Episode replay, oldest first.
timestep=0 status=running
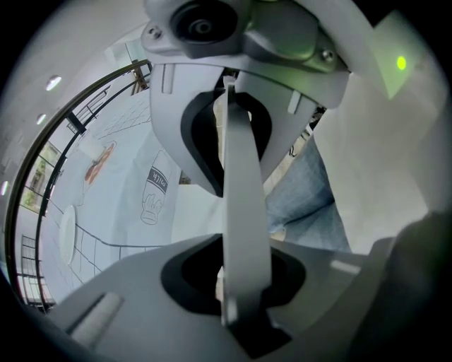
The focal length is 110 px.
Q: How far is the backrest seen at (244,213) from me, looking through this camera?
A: Around 58 millimeters.
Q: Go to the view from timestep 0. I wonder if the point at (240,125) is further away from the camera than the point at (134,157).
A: No.
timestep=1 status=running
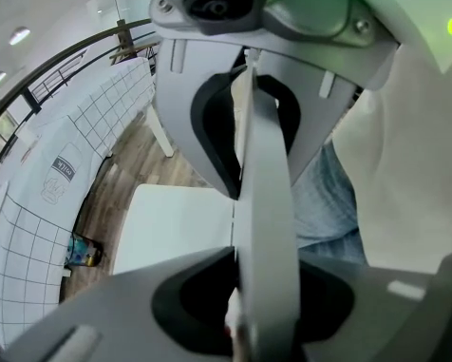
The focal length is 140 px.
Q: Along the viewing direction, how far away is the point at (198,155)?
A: Around 84 millimeters.
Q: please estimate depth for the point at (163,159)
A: Around 1141 millimeters.
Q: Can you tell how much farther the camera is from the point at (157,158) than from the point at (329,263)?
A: Around 1094 millimeters.
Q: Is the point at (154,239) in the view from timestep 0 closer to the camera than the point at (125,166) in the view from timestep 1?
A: Yes.
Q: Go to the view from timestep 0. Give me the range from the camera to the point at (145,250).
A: Around 168 millimeters.
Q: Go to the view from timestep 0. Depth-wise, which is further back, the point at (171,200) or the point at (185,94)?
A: The point at (171,200).
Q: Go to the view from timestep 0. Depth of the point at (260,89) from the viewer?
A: Around 41 millimeters.
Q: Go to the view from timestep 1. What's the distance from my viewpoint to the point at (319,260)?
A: Around 68 millimeters.
